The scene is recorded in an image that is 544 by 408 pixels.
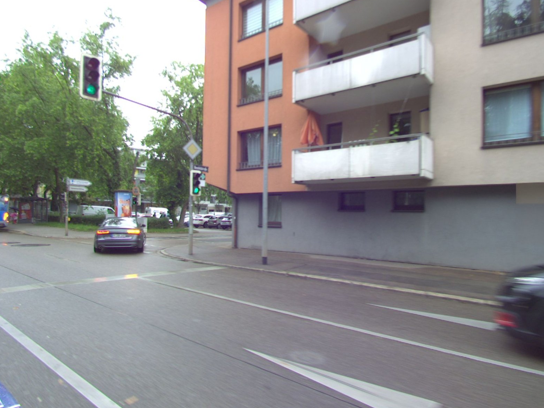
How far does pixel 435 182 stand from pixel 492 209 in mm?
1594

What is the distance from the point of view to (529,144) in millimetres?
9066

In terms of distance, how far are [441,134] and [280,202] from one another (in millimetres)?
6716

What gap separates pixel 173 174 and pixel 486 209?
29.6 m

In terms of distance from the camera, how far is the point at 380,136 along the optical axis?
40.6ft

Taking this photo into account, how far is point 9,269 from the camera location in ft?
29.1

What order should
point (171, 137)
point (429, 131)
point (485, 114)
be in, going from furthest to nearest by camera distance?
1. point (171, 137)
2. point (429, 131)
3. point (485, 114)

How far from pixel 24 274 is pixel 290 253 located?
8.67 m

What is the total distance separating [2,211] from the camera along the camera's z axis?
26.2 metres

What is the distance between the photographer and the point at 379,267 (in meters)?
10.5

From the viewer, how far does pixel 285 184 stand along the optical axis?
44.1 feet

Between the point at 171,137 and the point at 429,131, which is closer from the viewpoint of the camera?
the point at 429,131

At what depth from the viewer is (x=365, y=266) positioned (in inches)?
423

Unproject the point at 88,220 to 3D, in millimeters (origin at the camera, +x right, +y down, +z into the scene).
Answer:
(-17602, 1506, 32616)

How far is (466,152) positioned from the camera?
390 inches

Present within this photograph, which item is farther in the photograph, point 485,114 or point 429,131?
point 429,131

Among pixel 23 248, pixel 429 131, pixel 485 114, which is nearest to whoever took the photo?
pixel 485 114

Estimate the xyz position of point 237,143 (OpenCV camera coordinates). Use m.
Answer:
(-1.53, -2.55, 15.06)

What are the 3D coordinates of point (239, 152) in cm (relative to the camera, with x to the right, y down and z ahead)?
(-144, -216, 1511)

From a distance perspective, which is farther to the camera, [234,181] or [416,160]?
[234,181]

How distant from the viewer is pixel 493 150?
9507mm

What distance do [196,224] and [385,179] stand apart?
3406 centimetres

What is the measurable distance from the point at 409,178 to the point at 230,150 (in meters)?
7.64
